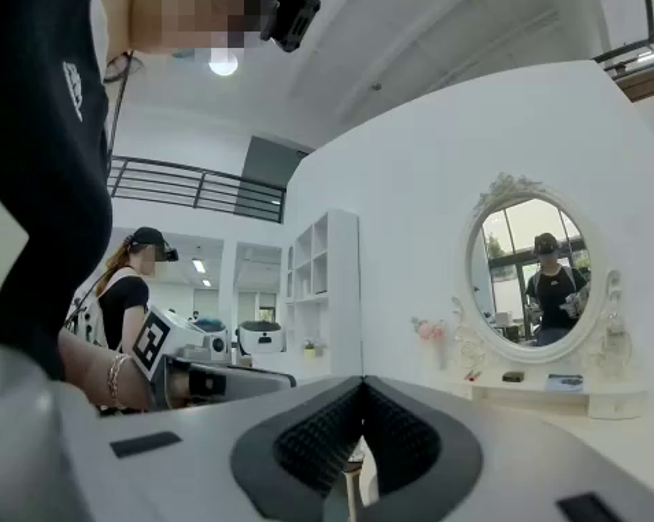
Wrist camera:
Say which is nearer to the lens: the spot at pixel (244, 225) or the spot at pixel (512, 243).
The spot at pixel (512, 243)
What's the depth of the spot at pixel (294, 180) in this frame? Round it.
Approximately 3.8 m
How far away from the viewer does the spot at pixel (509, 311) sit? Round it.
Approximately 0.6 m
What is the true 3D distance from the spot at pixel (244, 225) to the spot at pixel (199, 192)? Round it.
Approximately 1.1 m
